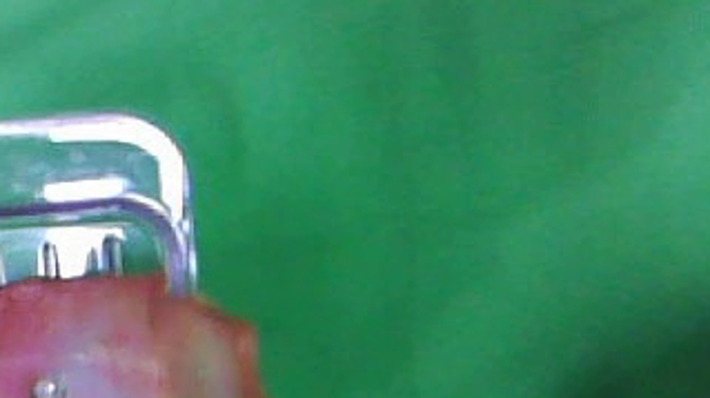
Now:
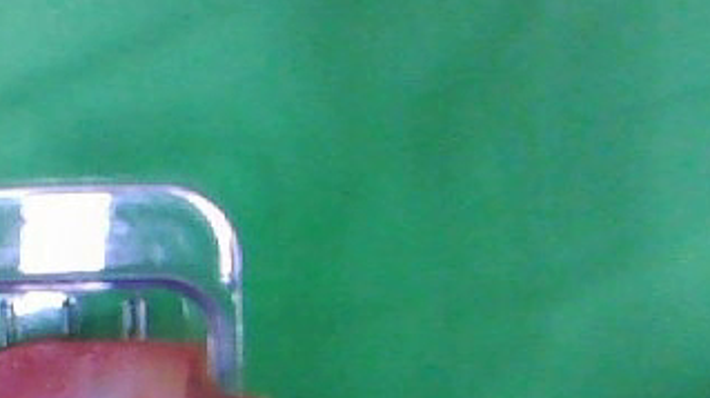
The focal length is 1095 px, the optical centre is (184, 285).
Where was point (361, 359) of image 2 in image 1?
[331, 287]
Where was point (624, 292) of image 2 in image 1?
[581, 211]
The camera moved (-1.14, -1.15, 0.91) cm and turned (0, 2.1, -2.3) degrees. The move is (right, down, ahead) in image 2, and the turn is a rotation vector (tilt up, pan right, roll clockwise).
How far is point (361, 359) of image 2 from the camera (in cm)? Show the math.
In image 1: (331, 287)
Lens distortion: small
With the camera's turn undone = (331, 287) rotated by (0, -2.1, 2.3) degrees = (290, 292)
Shift in x = 290 - 361 = -71 px
Pixels from centre = 290 - 184 = 106 px
Depth = (focal length × move right - pixels from centre × move ahead) / shift = (1095 × (-1.14) - 106 × 0.91) / (-71) = (-1248.3 - 96.46) / (-71) = -1344.76 / (-71) = 18.9 cm
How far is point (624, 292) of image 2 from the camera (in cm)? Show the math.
In image 1: (581, 211)
Lens distortion: small
With the camera's turn undone = (581, 211) rotated by (0, -2.1, 2.3) degrees = (539, 227)
Shift in x = 539 - 624 = -85 px
Pixels from centre = 539 - 184 = 355 px
Depth = (focal length × move right - pixels from centre × move ahead) / shift = (1095 × (-1.14) - 355 × 0.91) / (-85) = (-1248.3 - 323.05) / (-85) = -1571.35 / (-85) = 18.5 cm
